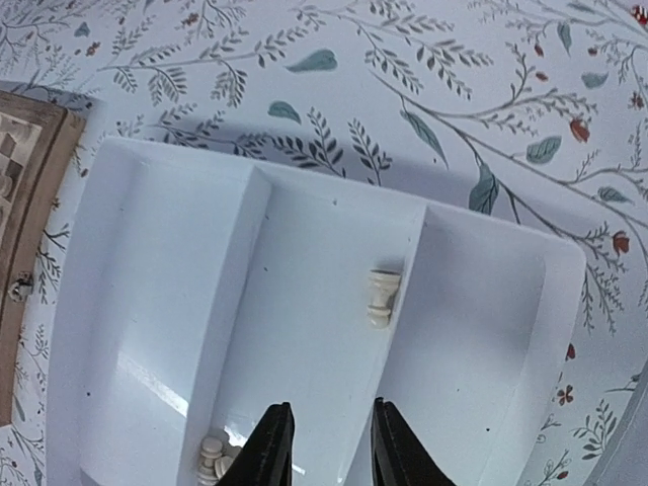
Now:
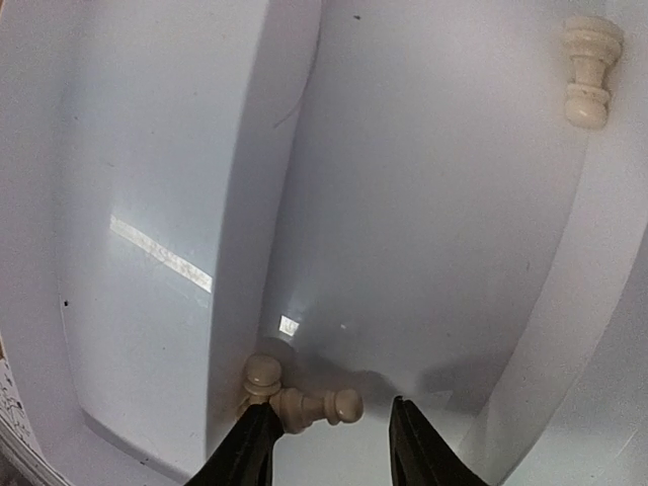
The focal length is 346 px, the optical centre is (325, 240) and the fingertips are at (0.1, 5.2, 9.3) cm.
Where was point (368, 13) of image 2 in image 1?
[271, 267]
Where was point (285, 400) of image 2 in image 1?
[222, 462]
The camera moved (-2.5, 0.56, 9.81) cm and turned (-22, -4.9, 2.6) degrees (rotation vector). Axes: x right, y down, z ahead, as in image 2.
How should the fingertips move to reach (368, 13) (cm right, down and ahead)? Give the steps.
In image 1: (271, 267)
Lens distortion: too large to triangulate
Depth ≈ 7.5 cm
Right of the camera ≈ 1.1 cm
Down from the camera ≈ -5.8 cm
From the fingertips = (right, down, depth) - fingertips = (1.1, -5.8, 7.5) - (0.1, 5.2, 9.3) = (1.0, -11.0, -1.8) cm
If I closed now, would that point be between the fingertips? no
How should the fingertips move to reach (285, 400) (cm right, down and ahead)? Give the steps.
In image 1: (222, 462)
Lens distortion: too large to triangulate
Depth ≈ 10.0 cm
Right of the camera ≈ -1.2 cm
Down from the camera ≈ 5.0 cm
From the fingertips = (right, down, depth) - fingertips = (-1.2, 5.0, 10.0) - (0.1, 5.2, 9.3) = (-1.3, -0.2, 0.7) cm
If I closed now, would that point be between the fingertips? maybe
